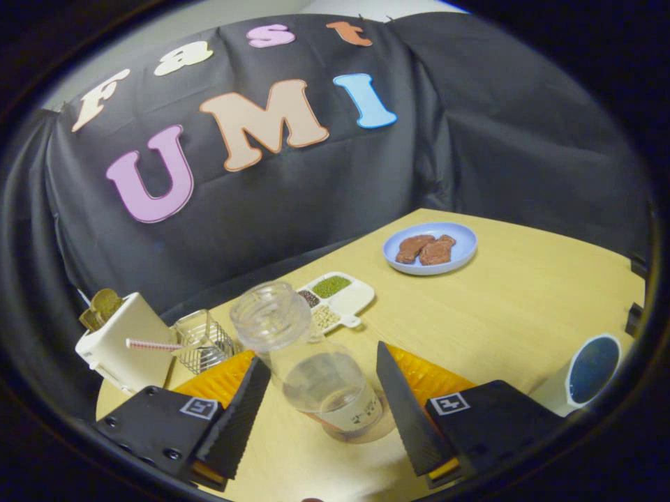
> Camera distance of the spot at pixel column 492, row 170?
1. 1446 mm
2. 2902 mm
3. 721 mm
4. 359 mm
3.
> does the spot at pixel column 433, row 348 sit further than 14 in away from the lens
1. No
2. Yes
1.
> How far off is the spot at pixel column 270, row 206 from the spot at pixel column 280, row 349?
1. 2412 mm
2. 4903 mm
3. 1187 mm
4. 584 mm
4.
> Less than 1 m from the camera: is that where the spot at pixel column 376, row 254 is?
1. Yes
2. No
1.
